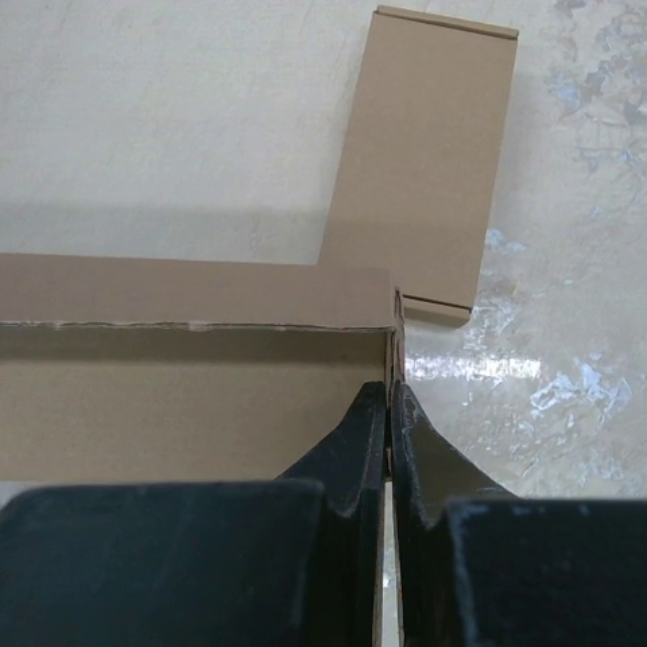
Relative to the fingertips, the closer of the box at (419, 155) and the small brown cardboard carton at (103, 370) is the small brown cardboard carton.
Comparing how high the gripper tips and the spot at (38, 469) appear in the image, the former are higher.
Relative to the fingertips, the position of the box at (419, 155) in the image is higher.
